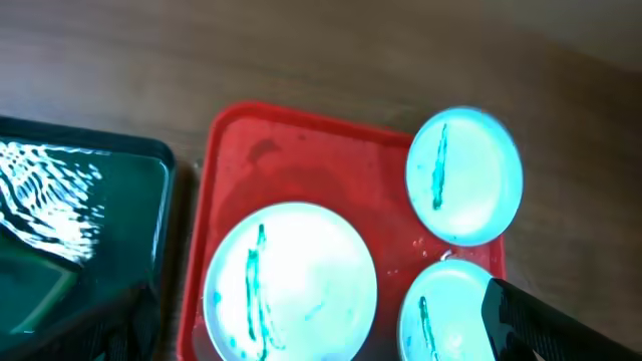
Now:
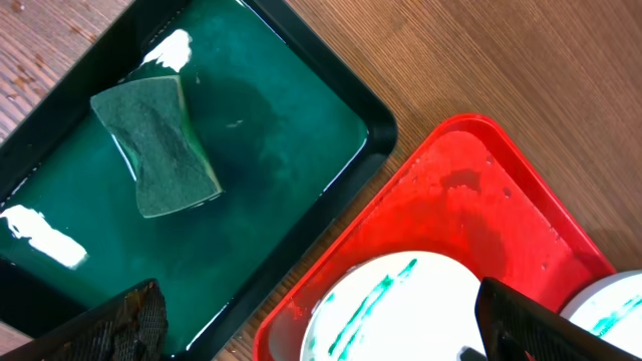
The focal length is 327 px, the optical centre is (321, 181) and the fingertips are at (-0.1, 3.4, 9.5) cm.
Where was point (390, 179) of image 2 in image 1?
[203, 182]
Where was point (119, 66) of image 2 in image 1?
out of view
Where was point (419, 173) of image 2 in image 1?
[227, 165]
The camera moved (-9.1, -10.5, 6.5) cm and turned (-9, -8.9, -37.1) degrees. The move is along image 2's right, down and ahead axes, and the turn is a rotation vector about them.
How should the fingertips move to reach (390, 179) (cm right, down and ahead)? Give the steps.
Same point in image 1: (203, 182)
Lens distortion: small
Without the rotation = (203, 182) rotated by (9, 8.9, 37.1) degrees = (291, 79)
Parallax in y = 79 - 179 = -100 px
Pixels from centre = 79 - 181 = -102 px
Depth = (focal length × move down - pixels from centre × move ahead) / parallax = (327 × (-10.5) - (-102) × 6.5) / (-100) = (-3433.5 - (-663)) / (-100) = -2770.5 / (-100) = 27.7 cm
Right of the camera = (x - centre x) × depth / focal length = (390 - 321) × 27.7 / 327 = 5.8 cm
Down from the camera = (y - centre y) × depth / focal length = (179 - 181) × 27.7 / 327 = -0.2 cm
Offset = (right, down, depth) - fingertips = (5.8, -0.2, 27.7) - (-0.1, 3.4, 9.5) = (5.9, -3.6, 18.2) cm
Between the fingers? no
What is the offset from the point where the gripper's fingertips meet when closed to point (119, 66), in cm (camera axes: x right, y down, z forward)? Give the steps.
Same point in image 1: out of view, so can't triangulate
Estimated depth ≈ 21.8 cm
Right of the camera ≈ -13.7 cm
Down from the camera ≈ -7.8 cm
Offset = (right, down, depth) - fingertips = (-13.7, -7.8, 21.8) - (-0.1, 3.4, 9.5) = (-13.6, -11.2, 12.3) cm
Between the fingers? no
